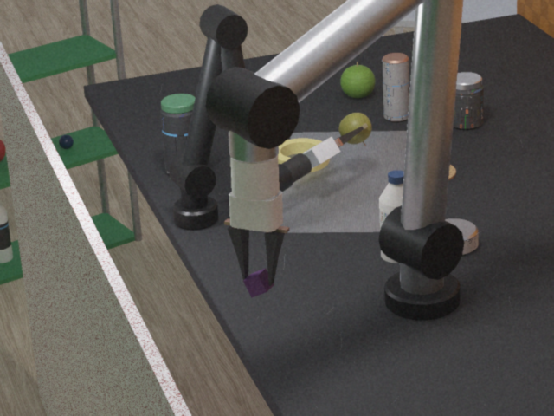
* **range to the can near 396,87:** 3.39 m
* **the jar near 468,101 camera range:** 3.34 m
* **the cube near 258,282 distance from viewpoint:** 2.50 m
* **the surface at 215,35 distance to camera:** 2.92 m
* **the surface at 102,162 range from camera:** 4.79 m
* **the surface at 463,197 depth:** 3.10 m
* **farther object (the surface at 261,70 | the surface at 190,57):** The surface at 190,57
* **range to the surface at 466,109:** 3.35 m
